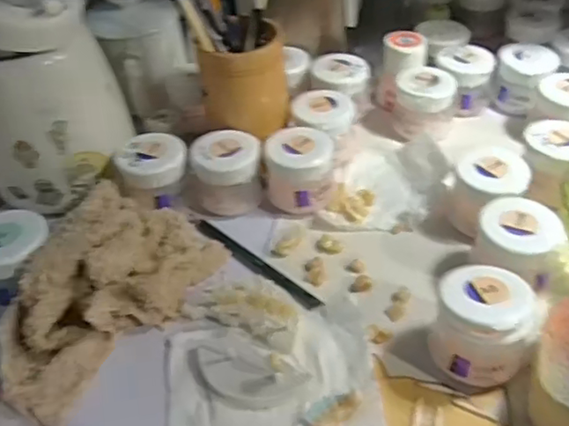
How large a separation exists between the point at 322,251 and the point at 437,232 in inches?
3.43

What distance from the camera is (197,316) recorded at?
1.309 feet

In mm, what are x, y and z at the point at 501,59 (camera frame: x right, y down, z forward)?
(197, -139, 538)

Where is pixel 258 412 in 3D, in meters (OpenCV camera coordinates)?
(-0.014, 0.111, 0.340)

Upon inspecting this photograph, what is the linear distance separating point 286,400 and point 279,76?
0.257m

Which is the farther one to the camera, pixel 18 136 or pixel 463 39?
pixel 463 39

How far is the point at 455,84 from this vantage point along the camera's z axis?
20.16 inches

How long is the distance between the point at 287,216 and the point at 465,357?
184 mm

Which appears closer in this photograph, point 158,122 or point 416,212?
point 416,212

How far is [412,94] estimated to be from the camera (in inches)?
19.61

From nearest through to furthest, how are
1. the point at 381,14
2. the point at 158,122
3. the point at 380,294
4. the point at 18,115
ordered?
1. the point at 380,294
2. the point at 18,115
3. the point at 158,122
4. the point at 381,14

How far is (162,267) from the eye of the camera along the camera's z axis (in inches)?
15.56

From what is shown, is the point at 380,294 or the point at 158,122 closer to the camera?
the point at 380,294

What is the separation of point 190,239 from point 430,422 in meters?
0.198

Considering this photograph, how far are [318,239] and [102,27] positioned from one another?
0.886 feet

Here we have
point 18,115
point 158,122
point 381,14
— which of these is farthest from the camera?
point 381,14

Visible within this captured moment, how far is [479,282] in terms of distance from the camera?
33.4 centimetres

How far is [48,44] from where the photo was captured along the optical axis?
438 millimetres

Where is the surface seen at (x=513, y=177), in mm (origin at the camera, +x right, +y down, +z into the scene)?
(159, -25, 412)

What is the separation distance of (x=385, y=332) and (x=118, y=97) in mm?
283

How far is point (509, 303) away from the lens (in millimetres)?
319

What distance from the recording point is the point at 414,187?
18.60 inches

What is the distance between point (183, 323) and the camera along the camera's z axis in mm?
400
